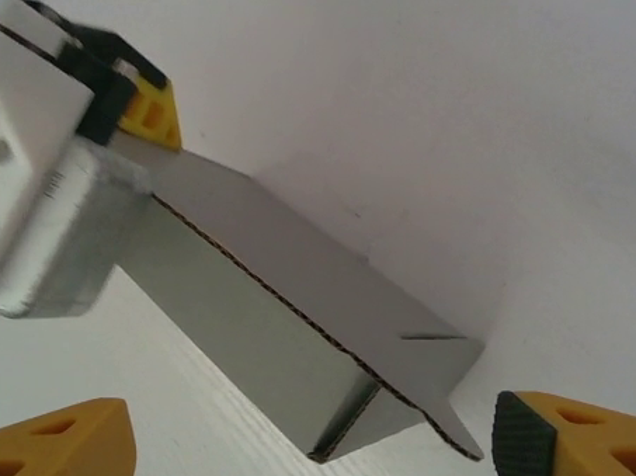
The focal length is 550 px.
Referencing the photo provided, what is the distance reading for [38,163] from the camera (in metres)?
0.107

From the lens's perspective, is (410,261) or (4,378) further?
(4,378)

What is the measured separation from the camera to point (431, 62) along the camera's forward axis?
0.260m

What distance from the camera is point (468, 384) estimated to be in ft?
0.746

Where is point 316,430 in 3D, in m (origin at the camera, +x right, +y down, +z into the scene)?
(0.000, 0.044, 0.126)

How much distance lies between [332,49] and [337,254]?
11.9cm

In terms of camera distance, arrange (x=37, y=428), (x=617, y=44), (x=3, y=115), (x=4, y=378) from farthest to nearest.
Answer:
(x=4, y=378) → (x=617, y=44) → (x=3, y=115) → (x=37, y=428)

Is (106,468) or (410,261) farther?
(410,261)

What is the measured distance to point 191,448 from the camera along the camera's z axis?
28.2cm

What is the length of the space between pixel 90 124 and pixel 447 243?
16.6cm

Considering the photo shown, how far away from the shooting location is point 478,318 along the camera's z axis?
0.230 m

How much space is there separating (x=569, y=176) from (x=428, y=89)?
7.6cm

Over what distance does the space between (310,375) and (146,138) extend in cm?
11.9

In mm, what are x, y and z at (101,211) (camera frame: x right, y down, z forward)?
(-45, -6, 113)

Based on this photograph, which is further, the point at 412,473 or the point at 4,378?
the point at 4,378

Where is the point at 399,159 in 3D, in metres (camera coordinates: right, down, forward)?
(0.039, -0.037, 0.259)

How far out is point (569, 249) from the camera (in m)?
0.219

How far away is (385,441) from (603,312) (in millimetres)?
104

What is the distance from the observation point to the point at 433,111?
0.838 ft

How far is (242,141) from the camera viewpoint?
0.995ft

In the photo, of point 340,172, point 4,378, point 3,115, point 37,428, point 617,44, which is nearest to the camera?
point 37,428

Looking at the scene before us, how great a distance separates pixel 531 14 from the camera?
24.2cm

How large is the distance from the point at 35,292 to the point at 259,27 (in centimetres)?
24.7
